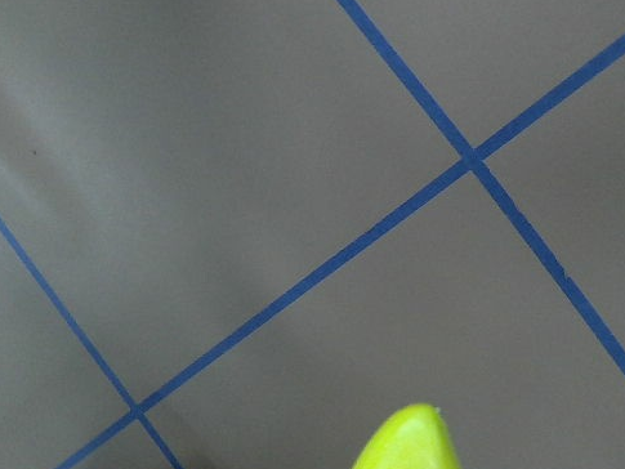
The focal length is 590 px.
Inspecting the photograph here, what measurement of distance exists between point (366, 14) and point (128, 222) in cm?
27.6

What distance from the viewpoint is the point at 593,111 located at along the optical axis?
0.375 metres

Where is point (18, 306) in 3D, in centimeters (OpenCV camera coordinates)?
(-29.6, 7.2, 61.7)

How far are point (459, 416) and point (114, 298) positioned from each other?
32.9 cm

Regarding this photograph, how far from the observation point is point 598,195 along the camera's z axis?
1.260 feet

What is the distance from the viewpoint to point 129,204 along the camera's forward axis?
535mm

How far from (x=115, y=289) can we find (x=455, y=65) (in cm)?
36.4

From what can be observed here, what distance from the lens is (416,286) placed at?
44.7 centimetres

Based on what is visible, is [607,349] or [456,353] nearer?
[607,349]

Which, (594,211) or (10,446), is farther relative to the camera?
(10,446)

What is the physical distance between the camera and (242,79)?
466mm

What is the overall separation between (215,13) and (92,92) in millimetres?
139

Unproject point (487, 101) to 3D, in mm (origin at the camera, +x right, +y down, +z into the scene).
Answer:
(119, -91, 399)

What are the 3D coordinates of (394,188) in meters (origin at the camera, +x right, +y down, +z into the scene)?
(0.061, -0.034, 0.438)

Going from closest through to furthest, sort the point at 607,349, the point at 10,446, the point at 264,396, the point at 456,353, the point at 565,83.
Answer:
the point at 565,83 → the point at 607,349 → the point at 456,353 → the point at 264,396 → the point at 10,446

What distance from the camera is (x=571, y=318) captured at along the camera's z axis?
1.339 feet

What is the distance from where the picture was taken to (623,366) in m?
0.401

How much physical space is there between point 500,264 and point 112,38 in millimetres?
363

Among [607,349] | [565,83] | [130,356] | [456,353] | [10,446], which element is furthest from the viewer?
[10,446]

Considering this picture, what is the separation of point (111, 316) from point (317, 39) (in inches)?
12.72

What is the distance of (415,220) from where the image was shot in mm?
437

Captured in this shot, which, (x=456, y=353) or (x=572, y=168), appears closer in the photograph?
(x=572, y=168)

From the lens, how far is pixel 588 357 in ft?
1.341
